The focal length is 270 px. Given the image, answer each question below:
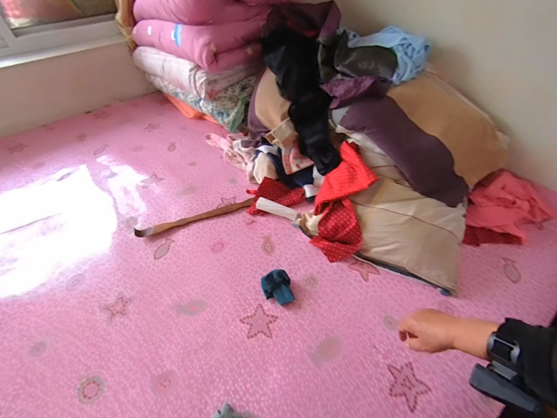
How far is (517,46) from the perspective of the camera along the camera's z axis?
0.804m

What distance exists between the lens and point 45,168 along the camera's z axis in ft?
3.521

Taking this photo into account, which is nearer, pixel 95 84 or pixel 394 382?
pixel 394 382

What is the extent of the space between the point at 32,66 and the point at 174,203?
1148 mm

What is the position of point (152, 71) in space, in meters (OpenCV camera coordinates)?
(-0.579, -0.633, 1.243)

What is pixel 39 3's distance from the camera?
121.4 cm

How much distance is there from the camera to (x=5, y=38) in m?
1.148

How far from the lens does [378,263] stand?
28.63 inches

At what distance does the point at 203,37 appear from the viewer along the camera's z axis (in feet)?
3.056

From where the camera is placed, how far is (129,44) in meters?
1.304

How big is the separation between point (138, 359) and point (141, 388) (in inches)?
2.41

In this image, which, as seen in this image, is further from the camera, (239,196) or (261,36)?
(261,36)

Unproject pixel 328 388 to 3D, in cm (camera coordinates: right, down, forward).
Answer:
(9.9, 35.5, 54.1)

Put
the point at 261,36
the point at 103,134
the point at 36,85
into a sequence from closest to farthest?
1. the point at 261,36
2. the point at 103,134
3. the point at 36,85

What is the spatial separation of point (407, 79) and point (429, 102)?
9.8 cm

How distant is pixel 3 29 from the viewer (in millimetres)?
1143

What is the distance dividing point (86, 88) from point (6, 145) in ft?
1.685

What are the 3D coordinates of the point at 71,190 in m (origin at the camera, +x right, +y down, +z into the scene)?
(-0.751, -0.066, 0.981)

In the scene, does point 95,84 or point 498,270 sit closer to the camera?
point 498,270

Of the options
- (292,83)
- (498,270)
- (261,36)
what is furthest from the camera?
(261,36)

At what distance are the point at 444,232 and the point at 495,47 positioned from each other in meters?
0.624

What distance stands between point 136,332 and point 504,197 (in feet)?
3.419

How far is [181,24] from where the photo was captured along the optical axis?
97.9 cm
